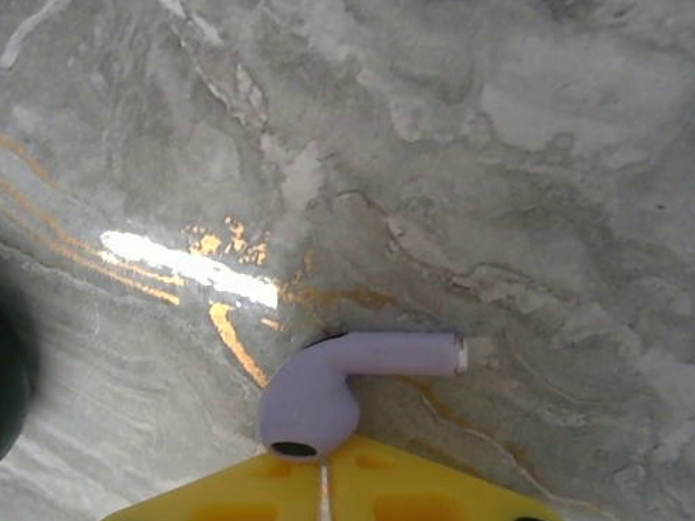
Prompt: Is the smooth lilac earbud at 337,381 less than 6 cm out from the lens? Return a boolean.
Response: false

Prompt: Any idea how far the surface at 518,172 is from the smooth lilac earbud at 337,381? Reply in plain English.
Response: Approximately 3.9 cm.

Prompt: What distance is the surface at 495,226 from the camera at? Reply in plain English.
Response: The depth is 7.6 cm.

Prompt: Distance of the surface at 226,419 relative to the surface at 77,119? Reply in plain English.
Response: Roughly 5.6 cm in a straight line.

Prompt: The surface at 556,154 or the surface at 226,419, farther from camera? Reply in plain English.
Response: I'd go with the surface at 226,419.

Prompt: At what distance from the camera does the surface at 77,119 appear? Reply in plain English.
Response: I'd estimate 8.3 cm.

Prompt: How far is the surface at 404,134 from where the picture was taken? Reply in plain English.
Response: Looks like 7.4 cm.

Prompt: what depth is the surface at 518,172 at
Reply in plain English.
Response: It's 7.3 cm away.

